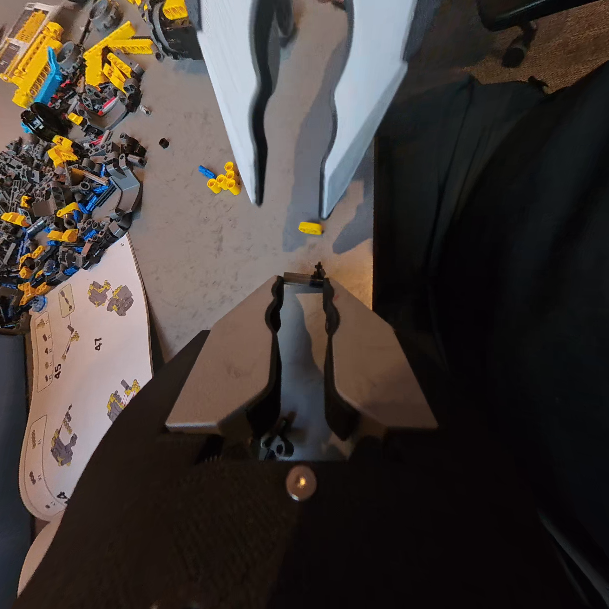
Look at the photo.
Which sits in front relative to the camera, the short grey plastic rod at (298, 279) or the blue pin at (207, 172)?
short grey plastic rod
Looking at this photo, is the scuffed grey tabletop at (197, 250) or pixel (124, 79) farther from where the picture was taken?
pixel (124, 79)
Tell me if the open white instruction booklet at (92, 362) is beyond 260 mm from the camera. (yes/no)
No.
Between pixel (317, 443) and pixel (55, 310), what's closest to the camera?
pixel (317, 443)
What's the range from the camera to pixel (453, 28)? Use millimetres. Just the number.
886
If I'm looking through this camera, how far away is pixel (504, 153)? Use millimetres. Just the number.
191
